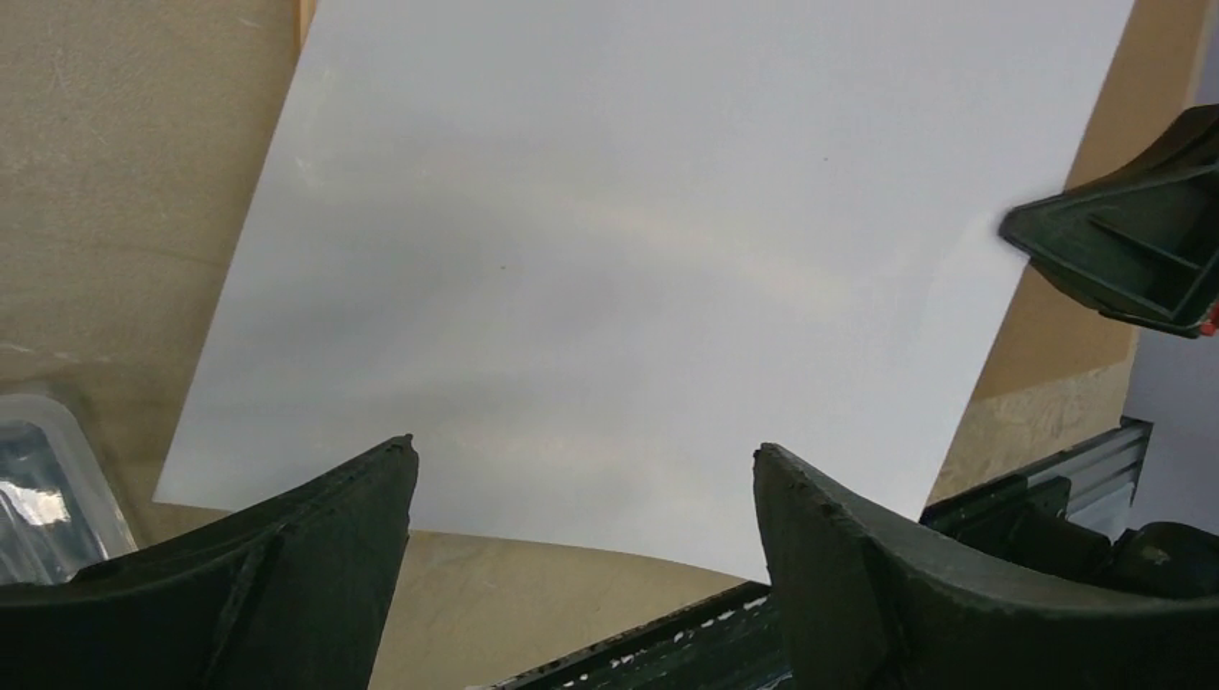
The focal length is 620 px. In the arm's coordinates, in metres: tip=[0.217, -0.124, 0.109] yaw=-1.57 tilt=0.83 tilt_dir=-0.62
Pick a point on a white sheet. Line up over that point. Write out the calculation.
White sheet: pixel (620, 258)
Where the gripper would land: (456, 372)
Offset right in the image ≈ 0.066 m
Offset up in the image ≈ 0.041 m
Image right, in the arm's axes = (cos(yaw), sin(yaw)) = (cos(-1.57), sin(-1.57)) = (0.001, -1.000)
Image up, in the arm's axes = (-sin(yaw), cos(yaw)) = (1.000, 0.001)
Move = offset right · image right + offset up · image up = 0.066 · (0.001, -1.000) + 0.041 · (1.000, 0.001) = (0.041, -0.066) m
New position = tip + move = (0.217, -0.124) + (0.041, -0.066) = (0.258, -0.190) m
Length of the move = √(0.041² + (-0.066)²) = 0.078 m
Already lined up (within 0.02 m)? 0.078 ≥ 0.02, so no
